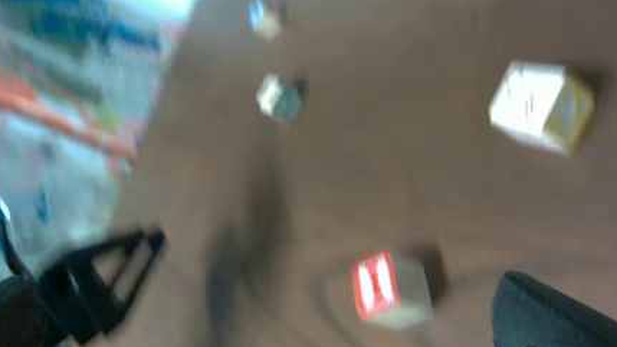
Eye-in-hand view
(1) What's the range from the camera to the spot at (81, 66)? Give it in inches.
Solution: 41.9
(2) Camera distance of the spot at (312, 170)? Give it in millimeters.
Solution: 396
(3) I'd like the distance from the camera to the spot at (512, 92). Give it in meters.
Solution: 0.238
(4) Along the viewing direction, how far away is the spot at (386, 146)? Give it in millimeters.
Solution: 336
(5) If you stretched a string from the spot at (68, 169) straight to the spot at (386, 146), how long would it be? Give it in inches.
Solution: 37.5
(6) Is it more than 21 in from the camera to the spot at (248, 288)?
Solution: nope
